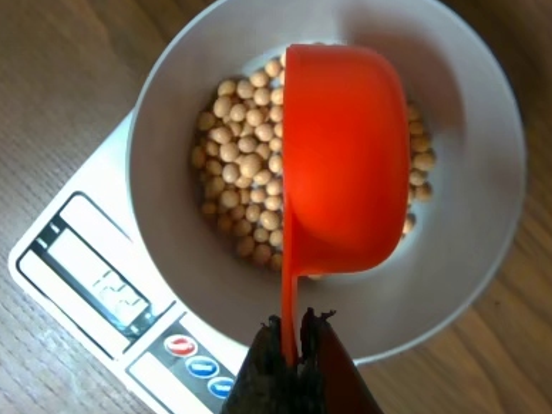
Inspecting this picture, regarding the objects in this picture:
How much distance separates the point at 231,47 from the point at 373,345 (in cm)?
10.9

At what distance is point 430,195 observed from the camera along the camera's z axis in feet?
0.576

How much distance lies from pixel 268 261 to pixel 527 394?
0.517 ft

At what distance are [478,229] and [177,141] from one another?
10.5 centimetres

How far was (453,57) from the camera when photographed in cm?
14.1

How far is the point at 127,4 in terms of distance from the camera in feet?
0.701

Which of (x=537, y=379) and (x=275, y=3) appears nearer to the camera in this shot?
(x=275, y=3)

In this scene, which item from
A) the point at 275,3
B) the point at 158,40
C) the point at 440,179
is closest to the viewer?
the point at 275,3

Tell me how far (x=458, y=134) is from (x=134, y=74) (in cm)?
14.9

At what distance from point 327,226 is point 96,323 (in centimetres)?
16.2

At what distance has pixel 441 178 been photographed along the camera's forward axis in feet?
0.568

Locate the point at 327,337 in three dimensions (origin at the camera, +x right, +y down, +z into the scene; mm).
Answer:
(9, 23, 81)

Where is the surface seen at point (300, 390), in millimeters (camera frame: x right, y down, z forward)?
(4, 28, 71)

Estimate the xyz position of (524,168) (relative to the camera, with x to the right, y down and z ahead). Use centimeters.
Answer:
(7.3, -1.1, 13.4)

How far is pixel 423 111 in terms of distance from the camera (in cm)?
17.0

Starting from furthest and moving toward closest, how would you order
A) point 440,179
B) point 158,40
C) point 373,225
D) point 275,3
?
point 158,40 → point 440,179 → point 275,3 → point 373,225

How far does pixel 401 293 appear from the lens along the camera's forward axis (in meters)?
0.164

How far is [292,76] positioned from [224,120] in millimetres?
69

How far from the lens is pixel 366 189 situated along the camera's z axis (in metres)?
0.102

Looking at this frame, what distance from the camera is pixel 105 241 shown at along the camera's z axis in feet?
0.693

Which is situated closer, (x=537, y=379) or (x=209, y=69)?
(x=209, y=69)

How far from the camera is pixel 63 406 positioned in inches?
9.76

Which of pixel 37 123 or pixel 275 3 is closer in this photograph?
pixel 275 3
